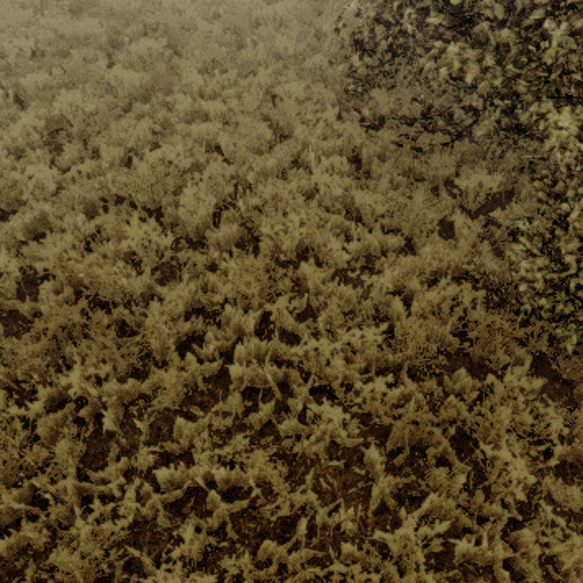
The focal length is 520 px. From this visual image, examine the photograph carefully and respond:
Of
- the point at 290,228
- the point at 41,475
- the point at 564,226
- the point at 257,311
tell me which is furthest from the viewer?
the point at 290,228

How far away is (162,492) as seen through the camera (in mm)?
4920

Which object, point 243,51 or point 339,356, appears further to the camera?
point 243,51

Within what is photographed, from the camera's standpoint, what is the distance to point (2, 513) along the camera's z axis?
470cm

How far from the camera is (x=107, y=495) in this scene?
4.92 metres

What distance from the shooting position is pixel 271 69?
27.2 feet

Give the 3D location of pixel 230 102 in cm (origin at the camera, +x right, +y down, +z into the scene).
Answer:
(-99, -313, 837)

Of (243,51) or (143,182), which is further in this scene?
(243,51)

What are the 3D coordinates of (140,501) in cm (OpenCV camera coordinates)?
(-124, 172, 488)

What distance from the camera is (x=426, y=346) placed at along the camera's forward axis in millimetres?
5455

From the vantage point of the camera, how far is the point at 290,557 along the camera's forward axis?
170 inches

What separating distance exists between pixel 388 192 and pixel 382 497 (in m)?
3.82

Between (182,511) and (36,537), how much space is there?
42.8 inches

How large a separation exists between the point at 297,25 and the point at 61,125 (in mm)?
4460

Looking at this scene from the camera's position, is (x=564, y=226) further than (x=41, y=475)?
No

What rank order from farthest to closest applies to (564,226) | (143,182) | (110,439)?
(143,182) → (110,439) → (564,226)

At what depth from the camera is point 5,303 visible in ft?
20.0

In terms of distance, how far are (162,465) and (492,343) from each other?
3.33 meters

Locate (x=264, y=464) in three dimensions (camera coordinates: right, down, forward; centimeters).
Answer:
(-20, 144, 480)

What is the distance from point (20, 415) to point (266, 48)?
7.08m

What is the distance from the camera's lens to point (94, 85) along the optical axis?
868 centimetres

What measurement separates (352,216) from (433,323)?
2169 mm

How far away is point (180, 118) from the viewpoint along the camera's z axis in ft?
27.1
